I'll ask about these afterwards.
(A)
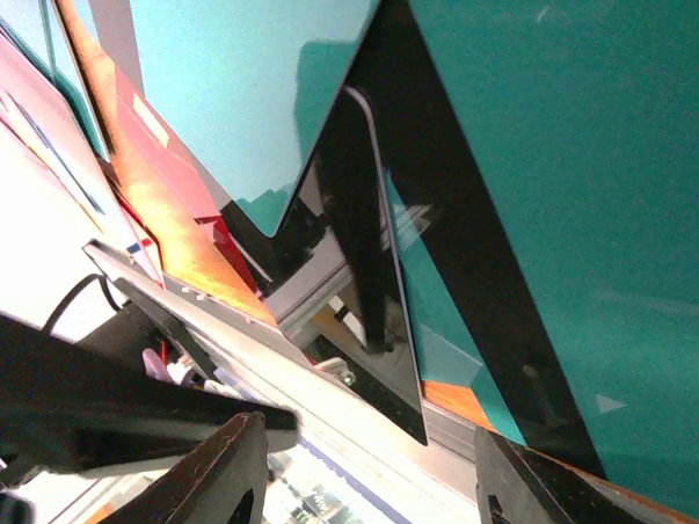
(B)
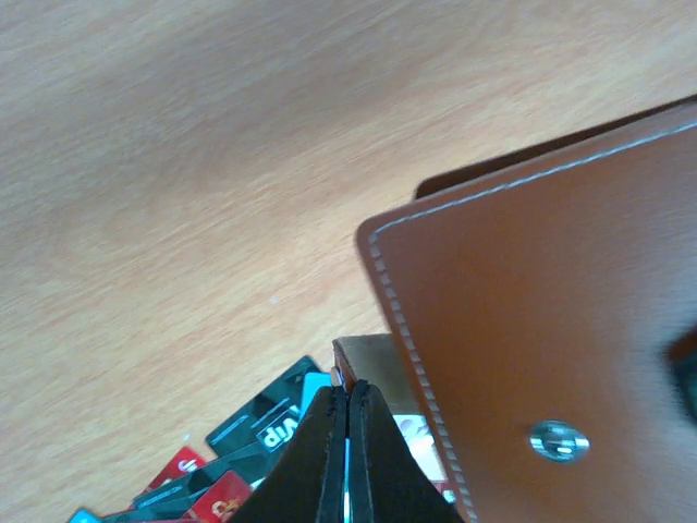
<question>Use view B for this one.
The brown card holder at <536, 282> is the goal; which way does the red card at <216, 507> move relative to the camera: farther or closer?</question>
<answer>Closer</answer>
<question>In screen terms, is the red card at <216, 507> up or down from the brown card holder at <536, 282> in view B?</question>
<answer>Down</answer>
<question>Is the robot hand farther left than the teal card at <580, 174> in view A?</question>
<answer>Yes</answer>
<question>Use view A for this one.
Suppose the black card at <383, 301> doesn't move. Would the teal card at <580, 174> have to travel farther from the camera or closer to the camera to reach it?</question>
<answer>Farther</answer>
